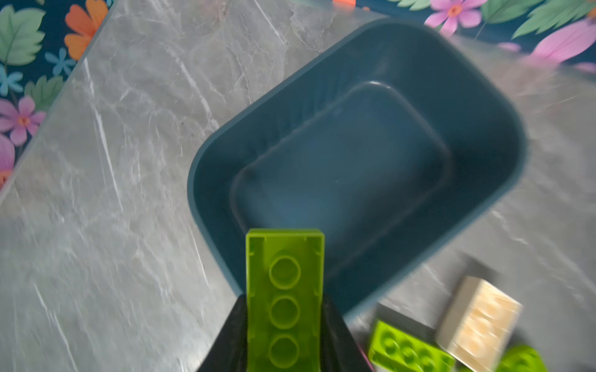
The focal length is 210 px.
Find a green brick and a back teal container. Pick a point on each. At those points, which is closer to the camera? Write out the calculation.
Green brick: at (284, 253), depth: about 8.2 cm
Back teal container: at (377, 150), depth: about 21.9 cm
Comparison: 8.2 < 21.9
Closer: green brick
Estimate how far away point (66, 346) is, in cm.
20.9
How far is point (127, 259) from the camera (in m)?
0.221
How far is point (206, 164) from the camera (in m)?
0.173
